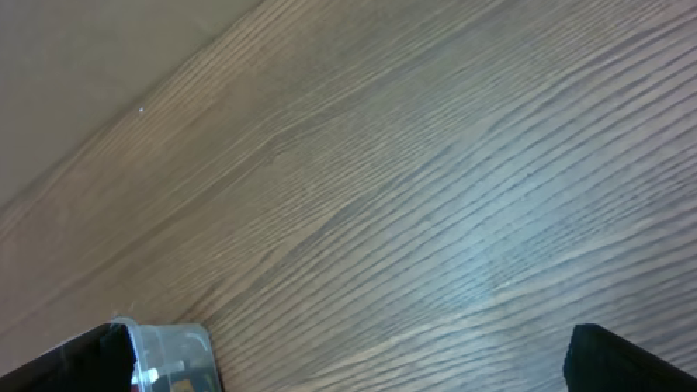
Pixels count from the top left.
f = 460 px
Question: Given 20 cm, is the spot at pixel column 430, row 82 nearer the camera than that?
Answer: No.

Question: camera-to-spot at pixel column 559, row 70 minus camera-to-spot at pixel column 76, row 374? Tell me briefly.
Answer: It's 28.4 cm farther away.

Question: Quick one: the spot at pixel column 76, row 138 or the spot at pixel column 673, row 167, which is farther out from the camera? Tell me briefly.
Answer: The spot at pixel column 76, row 138.

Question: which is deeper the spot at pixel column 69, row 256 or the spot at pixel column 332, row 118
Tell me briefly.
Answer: Probably the spot at pixel column 69, row 256.

